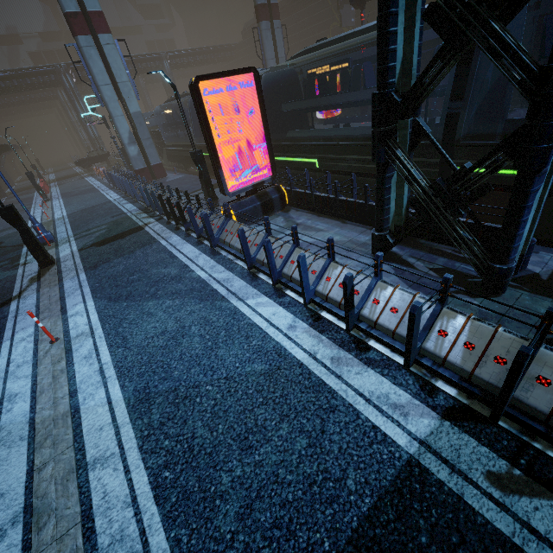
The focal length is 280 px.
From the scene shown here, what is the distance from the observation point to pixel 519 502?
9.65ft

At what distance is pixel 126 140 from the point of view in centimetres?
2014

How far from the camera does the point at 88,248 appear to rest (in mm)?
12055

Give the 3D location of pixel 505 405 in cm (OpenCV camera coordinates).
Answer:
(280, 158, 337)

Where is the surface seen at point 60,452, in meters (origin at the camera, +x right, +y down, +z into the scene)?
(-3.41, 2.78, 4.37)

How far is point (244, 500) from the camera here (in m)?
3.41

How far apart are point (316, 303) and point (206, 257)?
464 centimetres

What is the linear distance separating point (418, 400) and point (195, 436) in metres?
3.35

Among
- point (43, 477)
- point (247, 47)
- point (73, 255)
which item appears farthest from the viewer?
point (247, 47)

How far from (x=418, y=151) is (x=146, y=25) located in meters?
93.3

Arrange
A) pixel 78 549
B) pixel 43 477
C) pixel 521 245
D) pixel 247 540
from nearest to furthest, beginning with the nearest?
pixel 247 540
pixel 78 549
pixel 43 477
pixel 521 245

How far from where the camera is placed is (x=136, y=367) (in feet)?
18.4

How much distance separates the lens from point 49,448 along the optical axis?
4465mm

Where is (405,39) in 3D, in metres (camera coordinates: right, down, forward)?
(2.48, -4.55, 5.30)

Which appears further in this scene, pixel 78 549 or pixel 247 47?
pixel 247 47

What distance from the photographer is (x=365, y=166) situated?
929 cm

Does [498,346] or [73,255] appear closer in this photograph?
[498,346]

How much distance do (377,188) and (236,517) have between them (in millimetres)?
6447

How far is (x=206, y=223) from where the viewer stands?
9.05 m

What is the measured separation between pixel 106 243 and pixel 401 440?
42.7 feet

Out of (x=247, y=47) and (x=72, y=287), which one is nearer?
(x=72, y=287)

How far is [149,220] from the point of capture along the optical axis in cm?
1373

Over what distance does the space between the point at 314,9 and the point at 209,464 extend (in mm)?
45656
